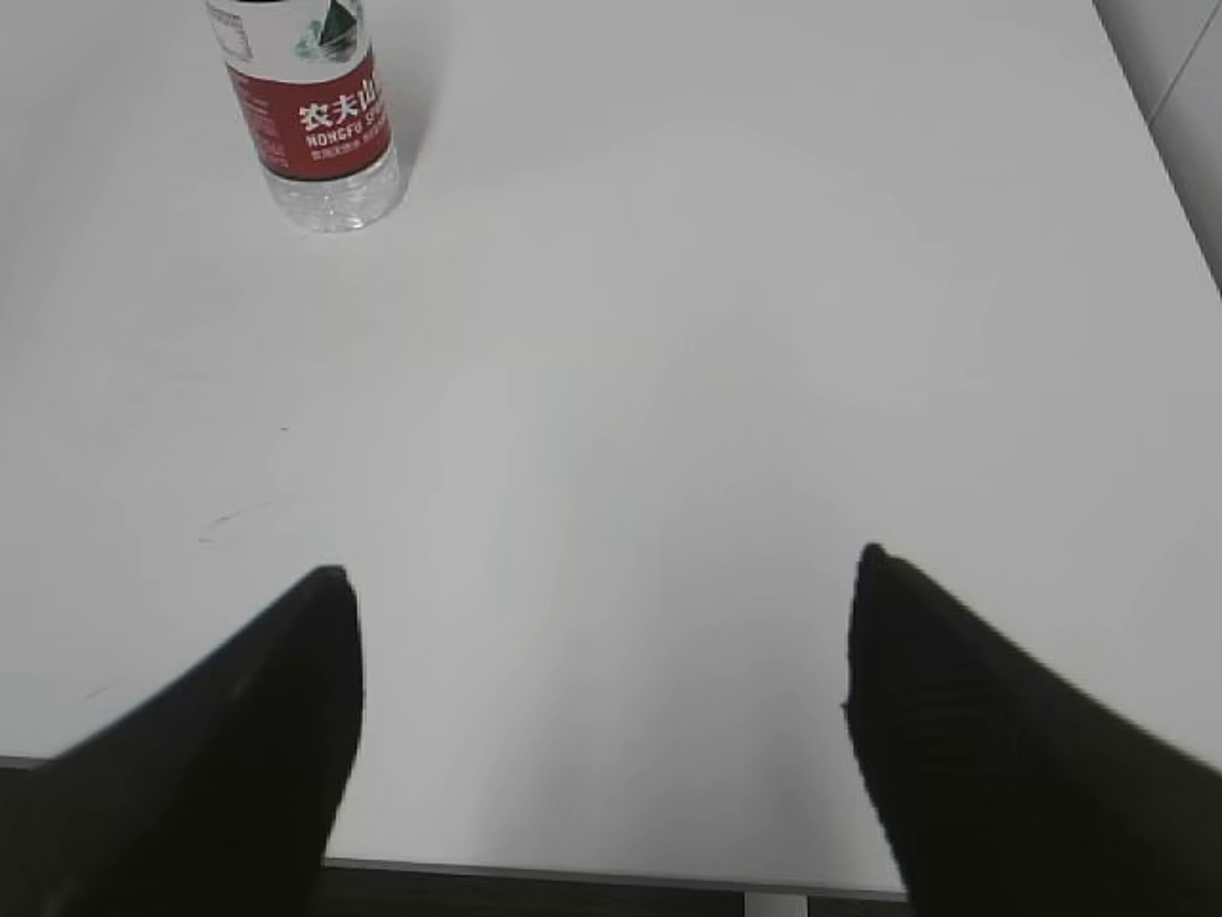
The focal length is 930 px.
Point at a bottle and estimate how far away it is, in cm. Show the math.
Pixel: (298, 56)
Edge pixels: (246, 122), (380, 92)
Size in the image = √((380 − 246)² + (122 − 92)²) = 137 px
Physical size ≈ 6.0 cm
Distance = focal length × physical size / size in the image = 930 × 6.0 / 137 = 40.7 cm
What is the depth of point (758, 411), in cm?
41.0
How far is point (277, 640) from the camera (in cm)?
9.5
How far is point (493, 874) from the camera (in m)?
0.303
